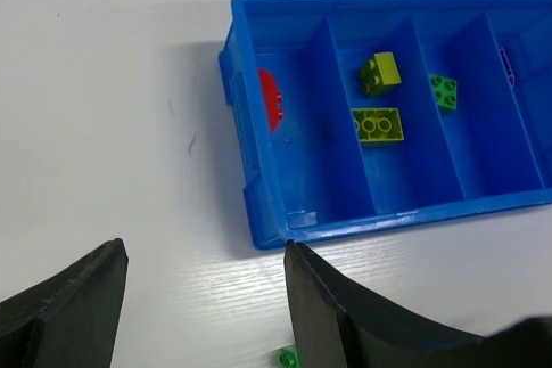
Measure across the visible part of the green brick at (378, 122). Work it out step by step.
Physical span: about 3.2 cm
Edges: (378, 108), (378, 142)
Span in pixels = 142 - 108 = 34 px
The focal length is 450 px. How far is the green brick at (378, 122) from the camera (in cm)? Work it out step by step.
Distance from the camera = focal length * physical span / span in pixels = 450 * 3.2 / 34 = 42.4 cm
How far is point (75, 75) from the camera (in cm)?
38.8
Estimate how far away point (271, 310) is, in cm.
37.3
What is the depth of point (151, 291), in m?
0.358
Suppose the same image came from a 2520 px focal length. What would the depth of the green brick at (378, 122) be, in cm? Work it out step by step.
Distance from the camera = focal length * physical span / span in pixels = 2520 * 3.2 / 34 = 237.2 cm
